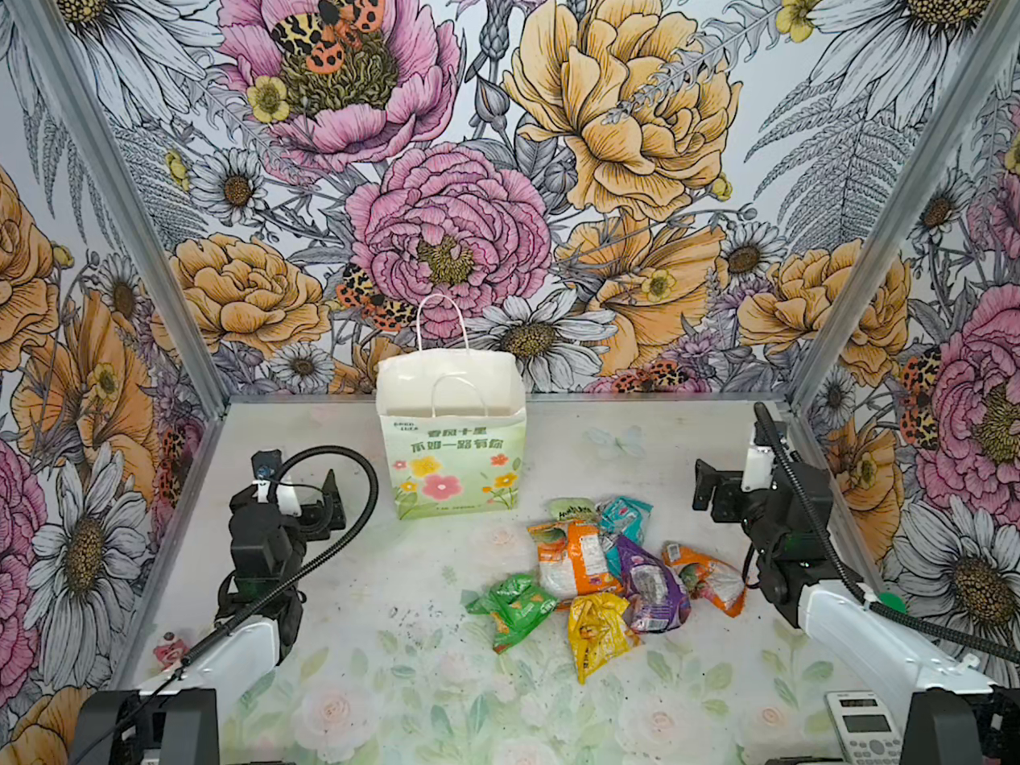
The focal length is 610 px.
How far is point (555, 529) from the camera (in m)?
0.962
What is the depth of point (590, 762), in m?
0.810
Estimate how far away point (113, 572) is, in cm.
93.4
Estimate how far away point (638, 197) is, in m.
0.963
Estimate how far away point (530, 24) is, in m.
0.786
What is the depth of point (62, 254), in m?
0.823
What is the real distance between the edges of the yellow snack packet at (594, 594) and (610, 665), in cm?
9.9
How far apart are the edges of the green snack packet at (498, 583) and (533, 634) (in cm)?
9.1
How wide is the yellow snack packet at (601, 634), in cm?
8.9
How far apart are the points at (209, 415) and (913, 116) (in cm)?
130.6
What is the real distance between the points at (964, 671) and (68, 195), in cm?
113.6
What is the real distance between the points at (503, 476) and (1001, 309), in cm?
70.5
